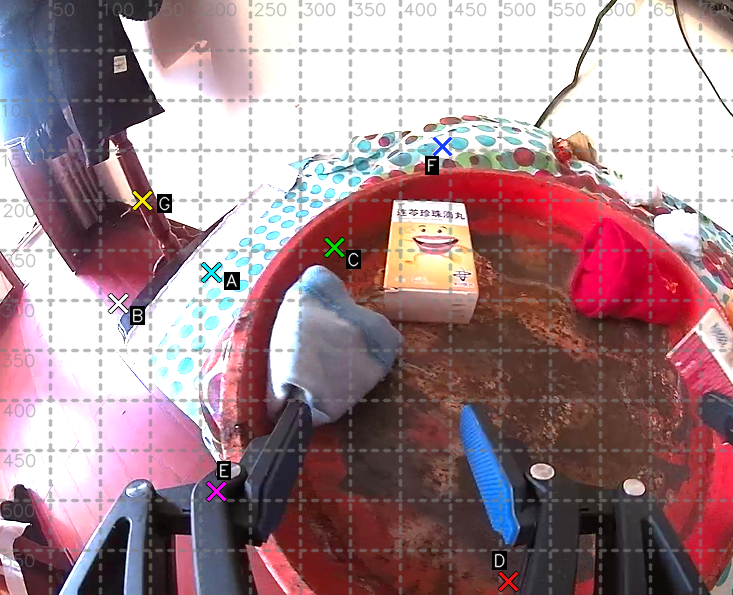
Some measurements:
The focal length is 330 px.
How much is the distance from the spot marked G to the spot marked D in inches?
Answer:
41.2 inches
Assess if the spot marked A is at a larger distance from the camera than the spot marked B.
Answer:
No
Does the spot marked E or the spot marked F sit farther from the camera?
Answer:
The spot marked F
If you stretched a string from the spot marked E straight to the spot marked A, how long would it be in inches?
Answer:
18.2 inches
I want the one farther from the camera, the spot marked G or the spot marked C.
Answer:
The spot marked G
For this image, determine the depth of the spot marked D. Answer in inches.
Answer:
3.6 inches
